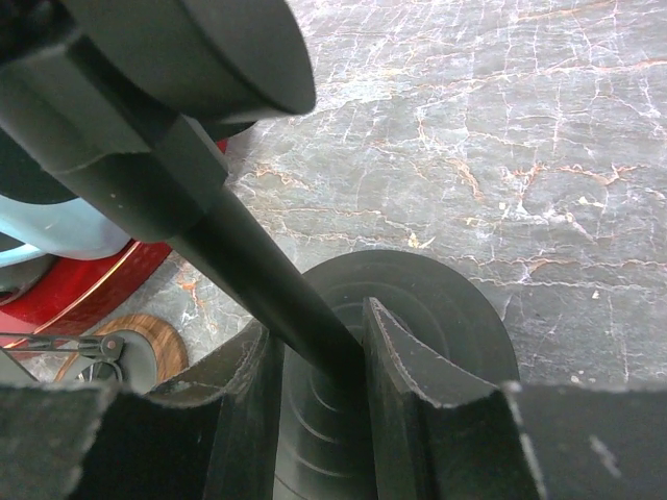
**Question:** Depth-wise, which is further back, the surface at (384, 77) or the surface at (625, 154)?
**Answer:** The surface at (384, 77)

**Question:** what depth is the surface at (630, 316) at
In cm, please.
**Answer:** Approximately 14.1 centimetres

**Question:** What's the distance to the surface at (504, 147) from the camera position in cm?
**Answer:** Approximately 19.6 centimetres

**Question:** How far do you reckon the surface at (425, 221) is from the surface at (630, 316) in cm?
**Answer:** Approximately 8.7 centimetres

**Question:** what depth is the surface at (632, 239) at
In cm, please.
**Answer:** Approximately 15.4 centimetres

